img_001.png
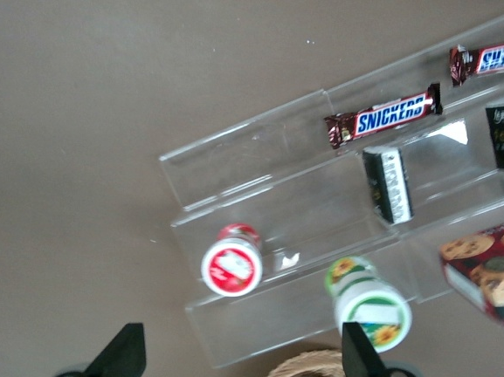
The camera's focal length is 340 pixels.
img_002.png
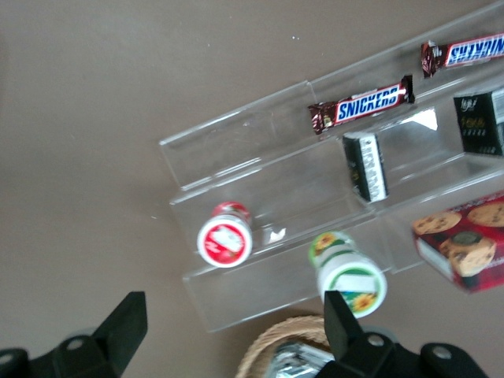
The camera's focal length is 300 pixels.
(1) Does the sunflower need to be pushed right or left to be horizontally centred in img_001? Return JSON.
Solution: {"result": "left"}
